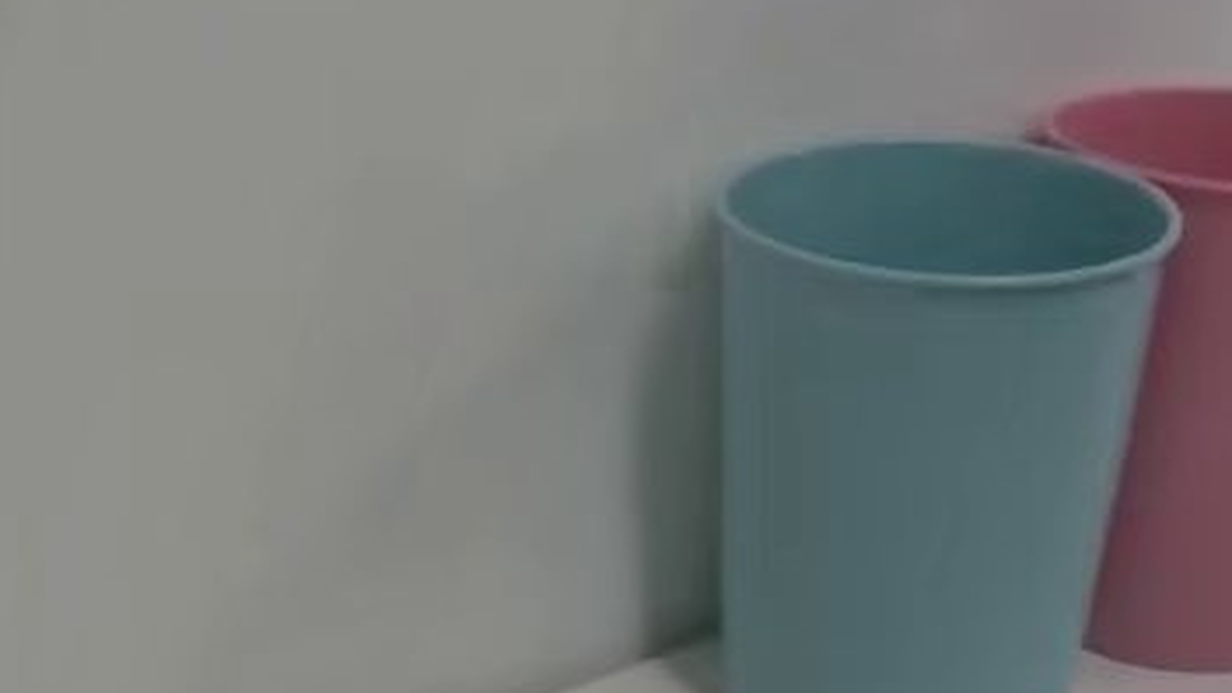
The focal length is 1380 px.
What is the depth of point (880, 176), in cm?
56.3
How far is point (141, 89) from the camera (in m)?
0.425
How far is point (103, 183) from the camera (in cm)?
43.2
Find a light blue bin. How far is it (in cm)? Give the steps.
Position in the image: (929, 411)
Edges: (726, 470), (1118, 470)
Size in the image = 1118 - 726 = 392 px
Physical size: about 14.3 cm
Distance = focal length * physical size / size in the image = 1380 * 14.3 / 392 = 50.3 cm
